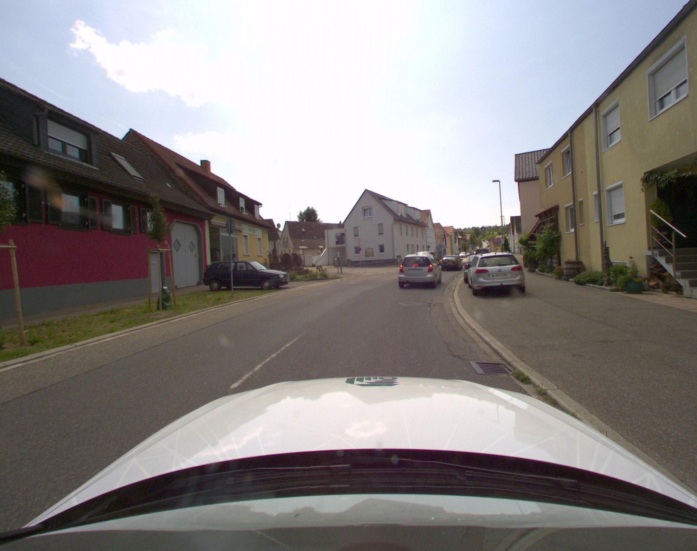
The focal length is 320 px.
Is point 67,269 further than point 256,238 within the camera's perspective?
No

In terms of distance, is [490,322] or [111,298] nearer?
[490,322]

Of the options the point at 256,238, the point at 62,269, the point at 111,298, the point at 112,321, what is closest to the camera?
the point at 112,321

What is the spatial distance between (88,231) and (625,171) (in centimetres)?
1882

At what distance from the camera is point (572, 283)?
459 inches

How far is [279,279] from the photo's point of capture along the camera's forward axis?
15280 mm

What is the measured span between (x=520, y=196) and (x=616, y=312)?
2043 centimetres

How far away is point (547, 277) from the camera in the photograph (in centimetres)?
1520

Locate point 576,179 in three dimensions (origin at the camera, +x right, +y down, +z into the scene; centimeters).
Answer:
(1036, -430, 1343)

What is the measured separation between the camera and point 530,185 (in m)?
23.6

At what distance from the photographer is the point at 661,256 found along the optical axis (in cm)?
828

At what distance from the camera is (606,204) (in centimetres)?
1106

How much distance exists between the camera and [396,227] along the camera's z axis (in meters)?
44.7

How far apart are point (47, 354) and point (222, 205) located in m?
19.3

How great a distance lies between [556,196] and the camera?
52.9 ft

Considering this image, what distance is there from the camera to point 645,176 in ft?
28.4

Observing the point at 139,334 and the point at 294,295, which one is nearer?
the point at 139,334

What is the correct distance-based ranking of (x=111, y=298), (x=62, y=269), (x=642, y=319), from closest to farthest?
(x=642, y=319)
(x=62, y=269)
(x=111, y=298)

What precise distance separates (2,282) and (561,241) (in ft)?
72.0

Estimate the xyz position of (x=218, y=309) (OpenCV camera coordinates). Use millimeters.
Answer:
(-3897, 997, 9858)

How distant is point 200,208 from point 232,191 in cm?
793

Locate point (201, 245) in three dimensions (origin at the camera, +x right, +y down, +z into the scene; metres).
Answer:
(-9.11, -1.89, 20.20)

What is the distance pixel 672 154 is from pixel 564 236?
8.50 m
